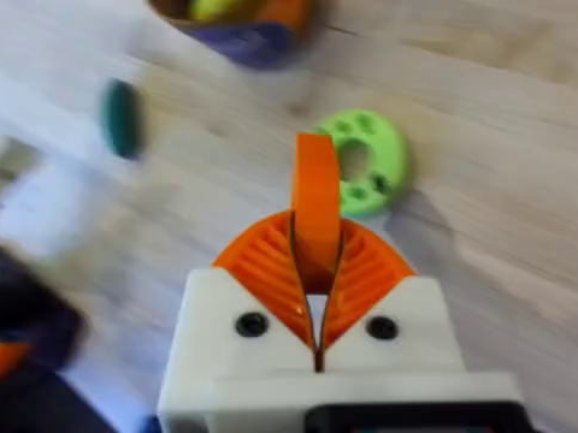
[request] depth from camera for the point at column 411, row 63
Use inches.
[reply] Somewhere near 15 inches.
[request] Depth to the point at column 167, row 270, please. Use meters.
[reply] 0.45 meters or so.
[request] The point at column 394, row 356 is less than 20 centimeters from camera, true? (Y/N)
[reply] Y
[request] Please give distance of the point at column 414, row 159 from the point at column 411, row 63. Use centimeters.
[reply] Somewhere around 9 centimeters.
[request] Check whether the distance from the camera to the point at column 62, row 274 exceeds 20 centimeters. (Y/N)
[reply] Y
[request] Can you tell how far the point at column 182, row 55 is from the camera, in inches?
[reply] Maybe 19 inches.
